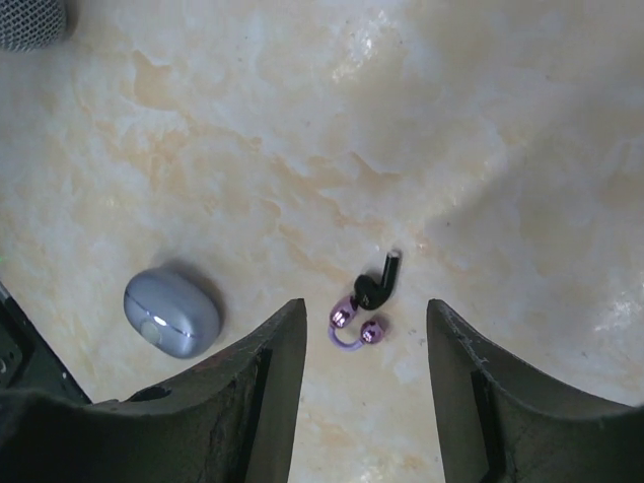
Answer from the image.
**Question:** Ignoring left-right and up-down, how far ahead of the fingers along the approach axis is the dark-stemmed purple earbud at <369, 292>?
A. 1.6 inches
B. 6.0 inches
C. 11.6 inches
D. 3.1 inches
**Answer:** A.

